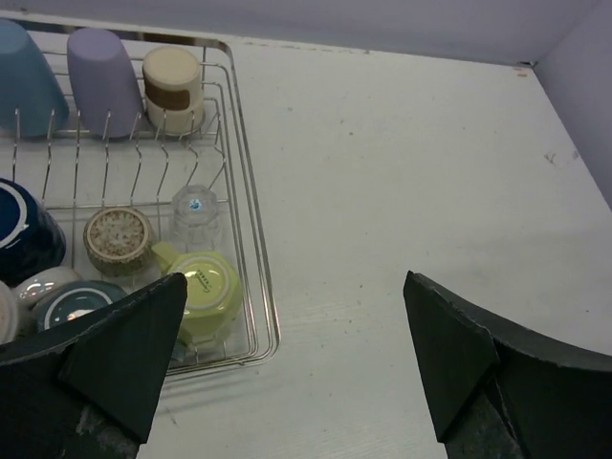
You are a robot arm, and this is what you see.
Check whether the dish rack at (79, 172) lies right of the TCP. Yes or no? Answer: No.
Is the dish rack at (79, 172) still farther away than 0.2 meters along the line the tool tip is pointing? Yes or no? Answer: Yes.
